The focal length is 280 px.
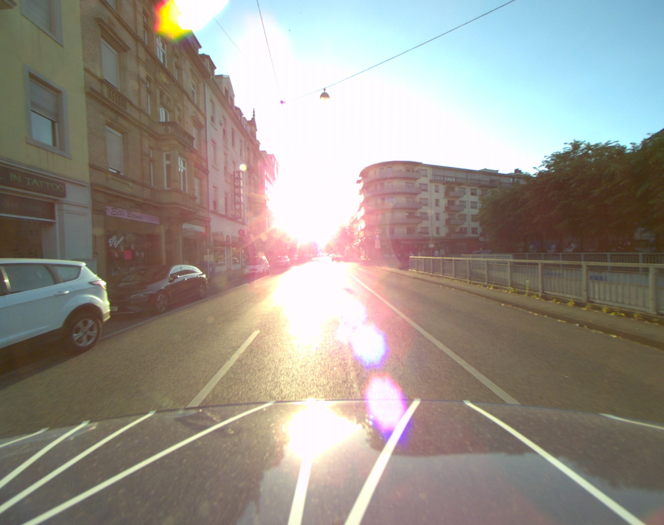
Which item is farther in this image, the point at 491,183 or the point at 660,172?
the point at 491,183

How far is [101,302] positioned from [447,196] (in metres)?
60.5

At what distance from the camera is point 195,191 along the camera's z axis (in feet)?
57.6

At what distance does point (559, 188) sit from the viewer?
20558 millimetres

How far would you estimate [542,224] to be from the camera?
21681 mm

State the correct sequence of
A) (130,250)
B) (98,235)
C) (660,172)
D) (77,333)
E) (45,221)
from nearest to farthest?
(77,333), (45,221), (98,235), (130,250), (660,172)

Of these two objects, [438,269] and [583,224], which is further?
[583,224]

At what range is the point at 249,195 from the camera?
34.6m

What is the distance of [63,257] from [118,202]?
362 cm

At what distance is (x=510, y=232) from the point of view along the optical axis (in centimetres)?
2397

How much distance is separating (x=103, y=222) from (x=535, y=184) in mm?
28199

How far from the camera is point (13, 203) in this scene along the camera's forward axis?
27.5 ft

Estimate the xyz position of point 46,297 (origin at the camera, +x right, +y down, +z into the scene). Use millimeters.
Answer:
(-4484, 543, 4280)

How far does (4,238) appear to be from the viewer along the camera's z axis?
10283mm

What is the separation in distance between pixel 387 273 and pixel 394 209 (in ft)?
108

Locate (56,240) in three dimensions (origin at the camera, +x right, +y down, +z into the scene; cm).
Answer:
(-975, -79, 962)

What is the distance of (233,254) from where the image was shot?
1194 inches

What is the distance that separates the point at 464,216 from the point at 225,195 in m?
51.6

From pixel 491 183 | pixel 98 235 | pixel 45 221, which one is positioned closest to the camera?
pixel 45 221

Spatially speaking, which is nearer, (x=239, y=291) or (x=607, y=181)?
(x=239, y=291)

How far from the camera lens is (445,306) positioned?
343 inches

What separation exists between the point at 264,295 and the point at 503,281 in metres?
9.03

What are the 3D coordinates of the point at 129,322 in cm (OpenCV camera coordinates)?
(-564, 166, 768)
